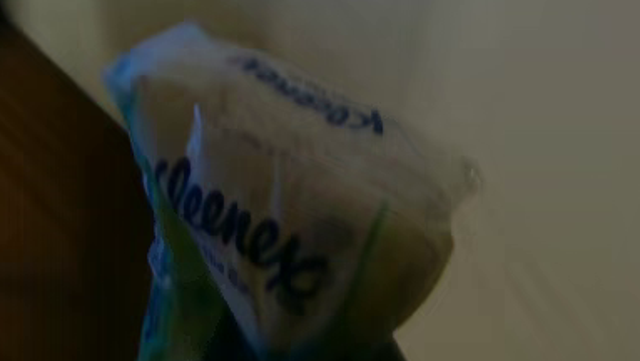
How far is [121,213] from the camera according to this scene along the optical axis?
274 mm

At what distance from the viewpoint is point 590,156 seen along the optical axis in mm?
198

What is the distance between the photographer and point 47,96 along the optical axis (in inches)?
9.97

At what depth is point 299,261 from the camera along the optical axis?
0.229ft

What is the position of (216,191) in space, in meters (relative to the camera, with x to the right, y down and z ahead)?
(-0.015, 0.001, 0.077)

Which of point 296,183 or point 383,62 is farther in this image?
point 383,62

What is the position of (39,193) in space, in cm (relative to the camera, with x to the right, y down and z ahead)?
(-13.0, 0.6, 24.4)

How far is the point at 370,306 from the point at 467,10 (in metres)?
0.13

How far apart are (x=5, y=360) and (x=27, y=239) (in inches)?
1.98

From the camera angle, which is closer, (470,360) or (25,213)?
(25,213)

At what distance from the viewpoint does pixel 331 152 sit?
0.08 meters

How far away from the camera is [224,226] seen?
0.248ft

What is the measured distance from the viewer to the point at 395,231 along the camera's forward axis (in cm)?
7.0

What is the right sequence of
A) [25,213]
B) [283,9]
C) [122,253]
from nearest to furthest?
[283,9] < [25,213] < [122,253]

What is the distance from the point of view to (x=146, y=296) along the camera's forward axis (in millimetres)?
277

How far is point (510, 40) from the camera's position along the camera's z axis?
0.564ft

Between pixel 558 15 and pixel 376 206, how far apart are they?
12.2 centimetres

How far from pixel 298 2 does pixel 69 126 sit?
142mm

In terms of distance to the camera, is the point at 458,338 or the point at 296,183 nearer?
the point at 296,183

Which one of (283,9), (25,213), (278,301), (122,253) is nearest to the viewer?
(278,301)

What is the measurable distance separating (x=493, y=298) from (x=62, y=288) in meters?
0.21

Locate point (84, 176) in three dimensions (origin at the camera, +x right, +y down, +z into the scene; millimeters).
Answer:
(-116, -2, 261)

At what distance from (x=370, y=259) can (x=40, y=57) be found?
0.24 metres
